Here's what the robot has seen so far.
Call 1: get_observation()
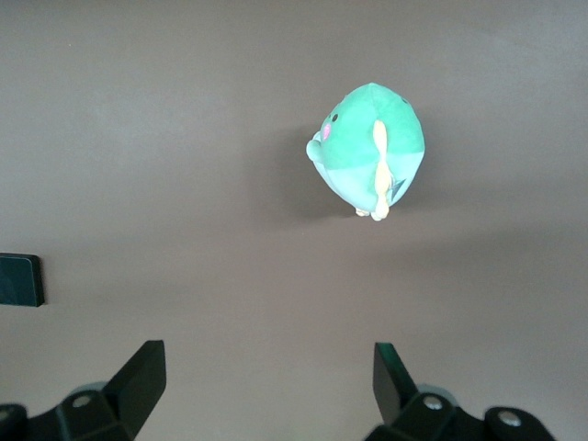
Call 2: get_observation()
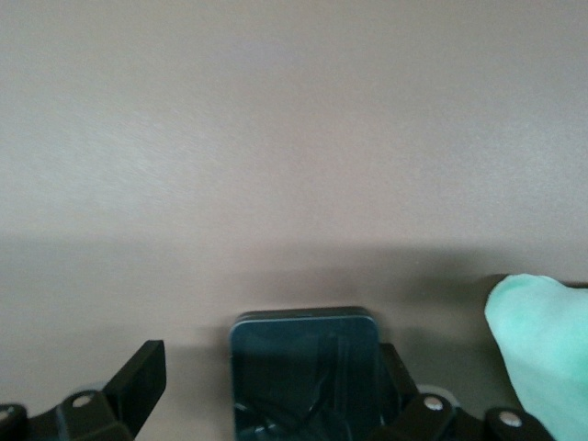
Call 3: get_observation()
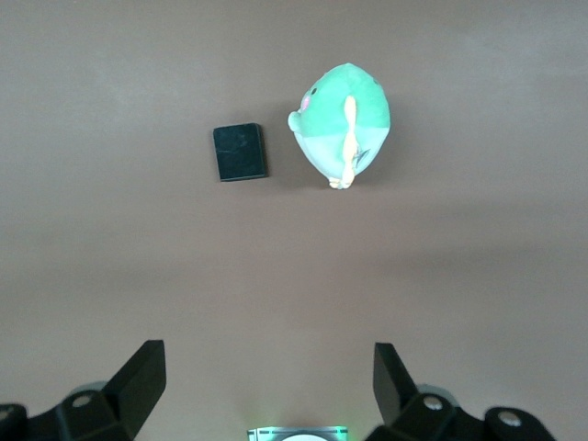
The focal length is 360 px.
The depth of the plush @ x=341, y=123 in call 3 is 37.6 cm.
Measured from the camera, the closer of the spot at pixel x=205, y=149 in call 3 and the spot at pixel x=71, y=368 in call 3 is the spot at pixel x=205, y=149 in call 3.
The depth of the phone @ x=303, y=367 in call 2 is 17.2 cm.
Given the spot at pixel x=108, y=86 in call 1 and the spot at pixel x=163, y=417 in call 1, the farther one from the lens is the spot at pixel x=163, y=417 in call 1.
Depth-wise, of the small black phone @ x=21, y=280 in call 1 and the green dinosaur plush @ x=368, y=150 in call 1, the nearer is the green dinosaur plush.
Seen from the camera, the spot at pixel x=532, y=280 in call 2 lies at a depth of 17.0 cm.
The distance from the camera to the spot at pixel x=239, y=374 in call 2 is 17.1 cm.
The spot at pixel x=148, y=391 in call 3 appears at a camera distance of 13.5 cm.
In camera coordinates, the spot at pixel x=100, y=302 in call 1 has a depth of 57.5 cm.
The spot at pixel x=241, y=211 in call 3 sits 58.7 cm from the camera.
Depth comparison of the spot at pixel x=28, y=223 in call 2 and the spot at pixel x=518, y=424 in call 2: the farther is the spot at pixel x=28, y=223 in call 2.
